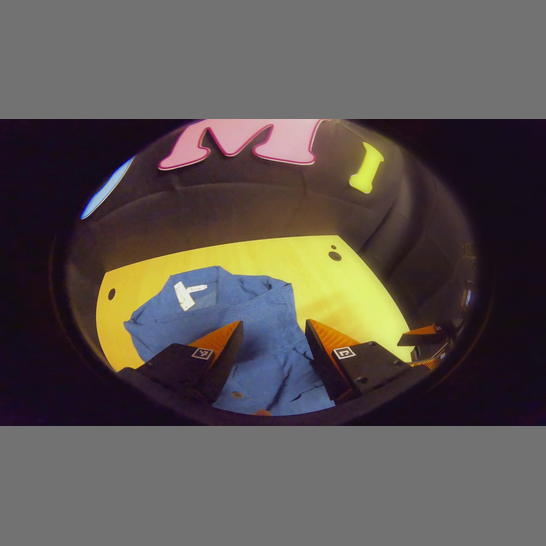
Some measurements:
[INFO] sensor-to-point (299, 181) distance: 255 millimeters
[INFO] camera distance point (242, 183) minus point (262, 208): -98 millimeters
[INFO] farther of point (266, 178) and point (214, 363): point (266, 178)
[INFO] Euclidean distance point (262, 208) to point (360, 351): 389 millimeters
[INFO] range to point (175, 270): 351 millimeters
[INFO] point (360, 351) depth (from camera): 64 millimeters
